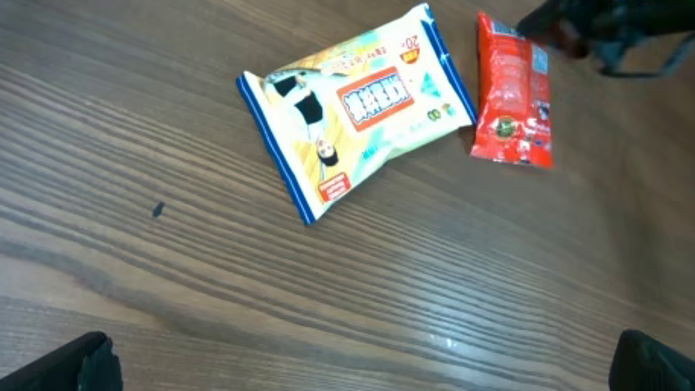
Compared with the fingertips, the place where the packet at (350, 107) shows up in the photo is higher.
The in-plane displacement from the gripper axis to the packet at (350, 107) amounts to 14mm to the left and 60mm down.
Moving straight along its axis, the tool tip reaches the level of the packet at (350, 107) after 353mm.
